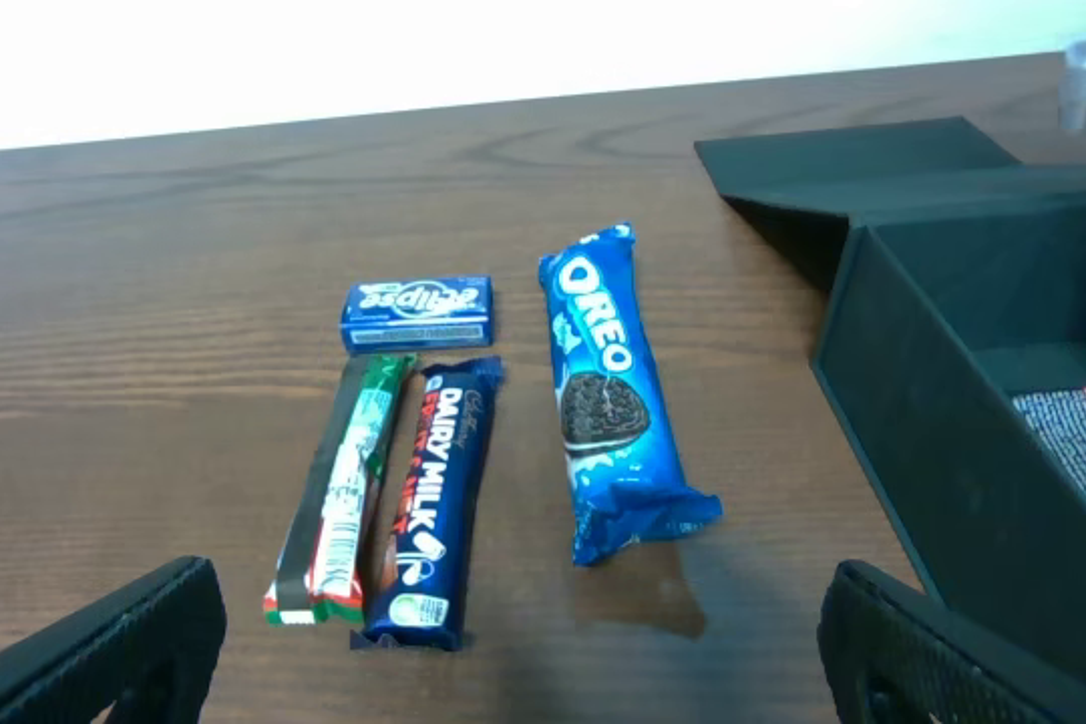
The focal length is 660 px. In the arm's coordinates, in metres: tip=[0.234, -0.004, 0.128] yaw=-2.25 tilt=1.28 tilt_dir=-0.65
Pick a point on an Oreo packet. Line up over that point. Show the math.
Oreo packet: pixel (638, 503)
Spot straight below the gripper: below the picture
Error right in the picture ≈ 0.036 m
Error up in the picture ≈ 0.088 m
Picture right, in the arm's axes = (cos(yaw), sin(yaw)) = (cos(-2.25), sin(-2.25)) = (-0.628, -0.778)
Picture up, in the arm's axes = (-sin(yaw), cos(yaw)) = (0.778, -0.628)
Move = error right × picture right + error up × picture up = 0.036 × (-0.628, -0.778) + 0.088 × (0.778, -0.628) = (0.046, -0.083) m
Target = tip + move = (0.234, -0.004) + (0.046, -0.083) = (0.280, -0.087) m
Distance to move = √(0.046² + (-0.083)²) = 0.095 m
Already lined up (within 0.02 m)? 0.095 ≥ 0.02, so no
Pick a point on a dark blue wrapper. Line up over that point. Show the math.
Dark blue wrapper: pixel (419, 604)
Spot straight below the gripper: below the picture
Error right in the picture ≈ -0.043 m
Error up in the picture ≈ 0.061 m
Picture right, in the arm's axes = (cos(yaw), sin(yaw)) = (cos(-2.25), sin(-2.25)) = (-0.628, -0.778)
Picture up, in the arm's axes = (-sin(yaw), cos(yaw)) = (0.778, -0.628)
Move = error right × picture right + error up × picture up = -0.043 × (-0.628, -0.778) + 0.061 × (0.778, -0.628) = (0.074, -0.005) m
Target = tip + move = (0.234, -0.004) + (0.074, -0.005) = (0.308, -0.009) m
Distance to move = √(0.074² + (-0.005)²) = 0.074 m
Already lined up (within 0.02 m)? 0.074 ≥ 0.02, so no
